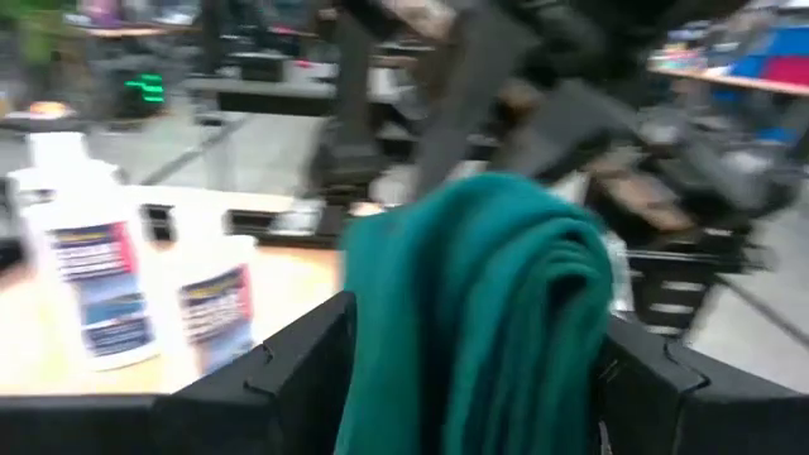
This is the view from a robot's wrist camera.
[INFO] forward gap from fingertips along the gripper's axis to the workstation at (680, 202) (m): 0.054
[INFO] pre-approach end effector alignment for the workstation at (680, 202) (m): 0.094 to the right and 0.013 up
